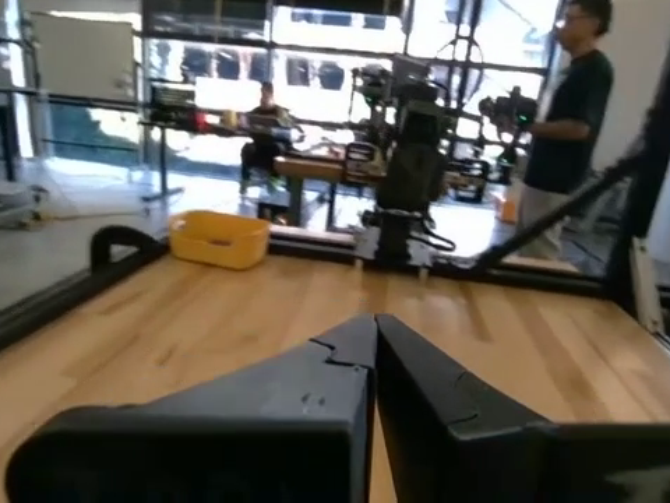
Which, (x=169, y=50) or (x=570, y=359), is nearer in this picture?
(x=570, y=359)

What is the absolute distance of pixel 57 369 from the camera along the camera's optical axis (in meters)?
0.405

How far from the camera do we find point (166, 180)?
4.436 metres

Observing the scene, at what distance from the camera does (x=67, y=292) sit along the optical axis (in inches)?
20.71

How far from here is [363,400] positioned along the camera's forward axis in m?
0.067

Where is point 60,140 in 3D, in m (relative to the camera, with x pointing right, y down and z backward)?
(-2.627, -1.062, -4.276)

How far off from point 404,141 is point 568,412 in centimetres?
35.1

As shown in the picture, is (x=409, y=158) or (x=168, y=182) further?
(x=168, y=182)

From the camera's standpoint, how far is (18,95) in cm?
390.2

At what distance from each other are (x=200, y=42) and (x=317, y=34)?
3.523ft

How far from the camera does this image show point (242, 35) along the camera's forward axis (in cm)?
410.9

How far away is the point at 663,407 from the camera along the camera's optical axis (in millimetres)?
452

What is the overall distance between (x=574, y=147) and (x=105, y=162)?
406.0cm

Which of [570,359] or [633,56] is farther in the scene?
[633,56]

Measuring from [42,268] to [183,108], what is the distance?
1.954 m

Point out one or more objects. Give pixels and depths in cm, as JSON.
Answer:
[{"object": "person", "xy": [577, 98], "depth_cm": 215.9}]

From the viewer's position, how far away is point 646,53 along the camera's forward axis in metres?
3.554

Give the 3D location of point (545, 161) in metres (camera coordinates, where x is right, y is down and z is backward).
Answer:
(1.040, -0.446, -2.249)
